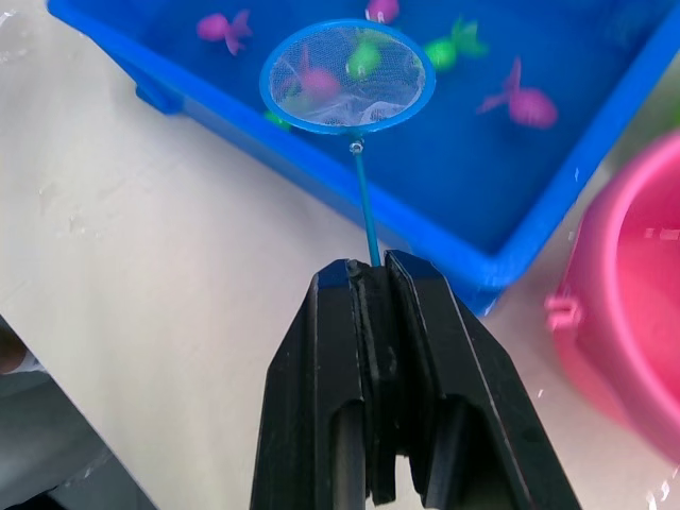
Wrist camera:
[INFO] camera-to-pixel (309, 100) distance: 18 cm.
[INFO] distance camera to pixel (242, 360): 23 cm.
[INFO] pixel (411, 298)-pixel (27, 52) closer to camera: Pixel (411, 298).
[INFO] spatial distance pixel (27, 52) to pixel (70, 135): 12 cm.
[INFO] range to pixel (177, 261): 26 cm.
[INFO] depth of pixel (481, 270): 14 cm.
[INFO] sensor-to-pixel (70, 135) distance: 32 cm.
